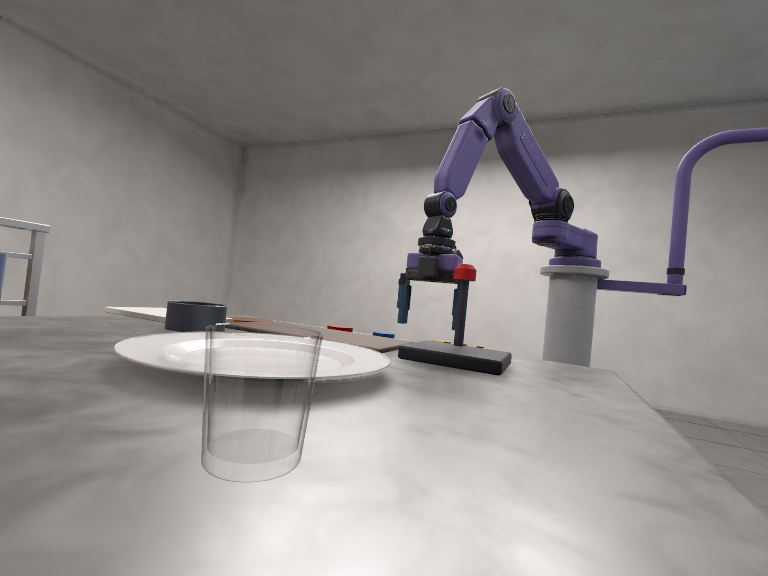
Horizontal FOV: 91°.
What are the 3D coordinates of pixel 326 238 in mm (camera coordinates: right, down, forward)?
(-865, -744, 5688)

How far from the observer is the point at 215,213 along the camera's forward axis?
20.031 feet

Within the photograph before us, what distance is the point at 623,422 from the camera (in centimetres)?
35.7

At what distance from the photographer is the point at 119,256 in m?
4.824

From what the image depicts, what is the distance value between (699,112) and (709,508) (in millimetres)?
5209

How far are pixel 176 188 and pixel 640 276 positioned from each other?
604.7cm

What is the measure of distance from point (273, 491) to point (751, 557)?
0.209 m

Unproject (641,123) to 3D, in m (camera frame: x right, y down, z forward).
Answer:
(2.806, -1.793, 4.123)

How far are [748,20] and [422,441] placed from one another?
425.7cm

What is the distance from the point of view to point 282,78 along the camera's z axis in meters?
4.234

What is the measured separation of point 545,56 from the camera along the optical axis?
343.2 centimetres

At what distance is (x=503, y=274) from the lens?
4.609 meters

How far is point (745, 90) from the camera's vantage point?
3.622 meters

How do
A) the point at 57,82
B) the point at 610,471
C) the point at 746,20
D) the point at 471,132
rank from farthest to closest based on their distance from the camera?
1. the point at 57,82
2. the point at 746,20
3. the point at 471,132
4. the point at 610,471

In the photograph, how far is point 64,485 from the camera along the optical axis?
16.2 centimetres

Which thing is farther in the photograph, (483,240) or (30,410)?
(483,240)

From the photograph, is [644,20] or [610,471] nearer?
[610,471]

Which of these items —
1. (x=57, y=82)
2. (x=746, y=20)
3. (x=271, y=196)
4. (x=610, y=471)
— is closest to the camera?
(x=610, y=471)

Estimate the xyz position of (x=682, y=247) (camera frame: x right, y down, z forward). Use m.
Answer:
(0.739, -0.100, 0.936)

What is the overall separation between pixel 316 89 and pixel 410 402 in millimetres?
4775

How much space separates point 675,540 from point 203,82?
5.514 m

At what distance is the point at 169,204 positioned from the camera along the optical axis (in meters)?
5.379

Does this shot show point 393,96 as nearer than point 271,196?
Yes
